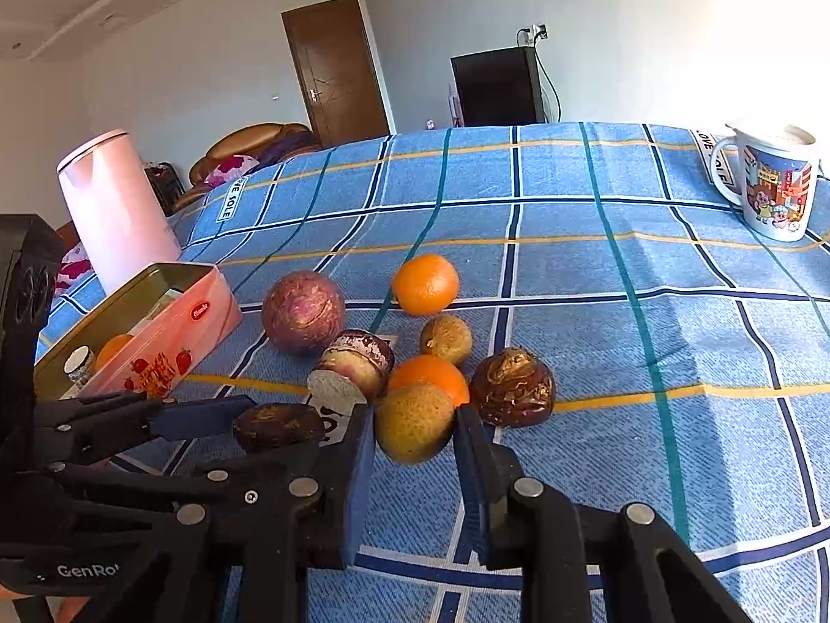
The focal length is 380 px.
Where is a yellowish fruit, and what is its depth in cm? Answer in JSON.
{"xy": [414, 416], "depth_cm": 11.0}
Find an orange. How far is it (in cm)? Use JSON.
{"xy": [425, 284], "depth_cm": 21.6}
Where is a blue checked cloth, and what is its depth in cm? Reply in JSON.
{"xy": [724, 367], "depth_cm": 13.7}
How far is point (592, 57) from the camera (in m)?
1.069
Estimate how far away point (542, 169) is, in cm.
34.5
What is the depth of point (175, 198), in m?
3.304
